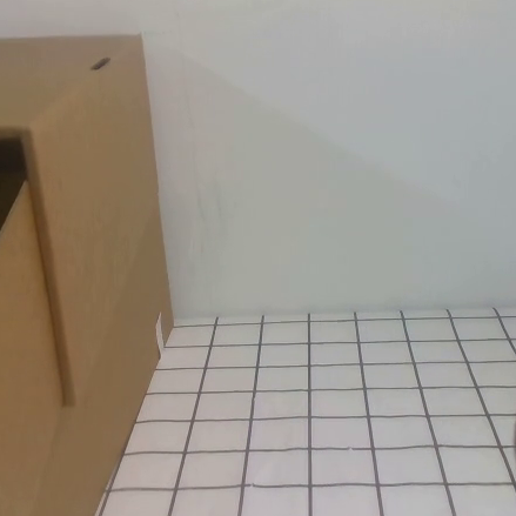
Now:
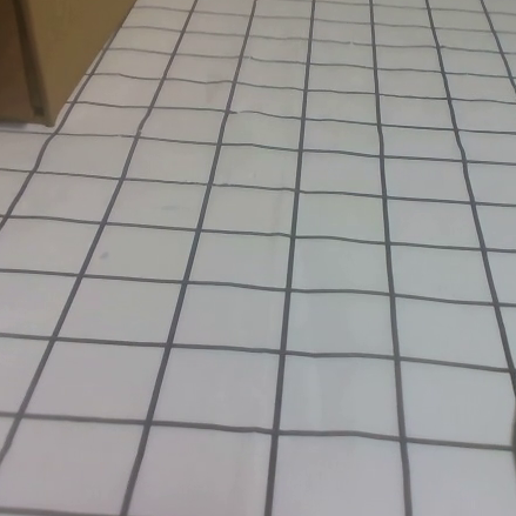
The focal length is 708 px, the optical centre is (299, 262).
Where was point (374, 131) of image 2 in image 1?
out of view
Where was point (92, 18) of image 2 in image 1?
[95, 471]
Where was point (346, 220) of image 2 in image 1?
out of view
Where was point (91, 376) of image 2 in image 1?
out of view
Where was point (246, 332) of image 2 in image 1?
out of view
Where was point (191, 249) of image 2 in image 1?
out of view
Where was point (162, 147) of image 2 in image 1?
out of view
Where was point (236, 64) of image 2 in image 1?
[239, 492]
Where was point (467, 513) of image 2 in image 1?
out of view
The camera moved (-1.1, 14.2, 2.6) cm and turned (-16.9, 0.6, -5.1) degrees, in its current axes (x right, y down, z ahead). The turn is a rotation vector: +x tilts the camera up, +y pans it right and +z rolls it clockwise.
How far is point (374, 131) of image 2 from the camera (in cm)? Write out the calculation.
Match in image 1: out of view, so can't triangulate
Depth by eye ≈ 43.3 cm
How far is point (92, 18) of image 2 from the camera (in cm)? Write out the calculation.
Match in image 1: (95, 471)
Lens distortion: small
With the camera's turn undone = (95, 471) rotated by (16.9, -0.6, 5.1) degrees = (87, 239)
Parallax in y = 239 - 18 = 221 px
Pixels from centre = 239 - 262 = -23 px
Depth = (focal length * move down - pixels from centre * move ahead) / parallax = (708 * 14.2 - (-23) * 2.6) / 221 = (10053.6 - (-59.8)) / 221 = 10113.4 / 221 = 45.8 cm
